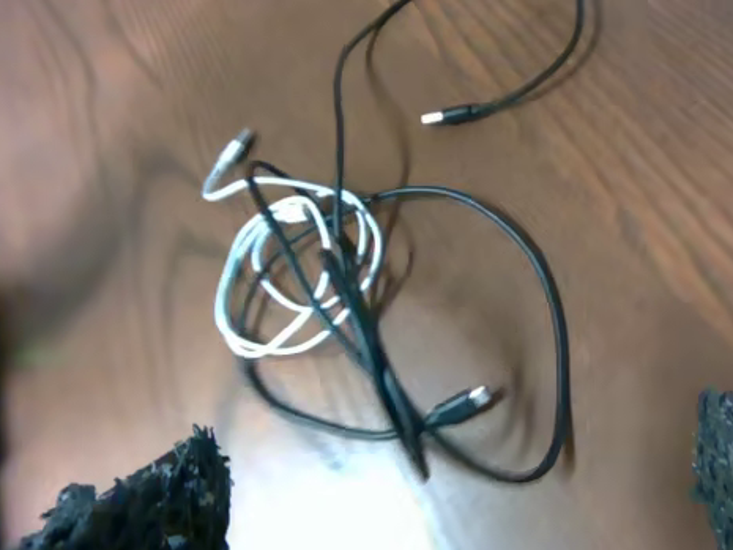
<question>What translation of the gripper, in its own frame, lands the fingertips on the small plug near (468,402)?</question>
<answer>0.013 metres right, 0.087 metres down and 0.131 metres forward.</answer>
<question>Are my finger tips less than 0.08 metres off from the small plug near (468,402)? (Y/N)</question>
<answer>N.</answer>
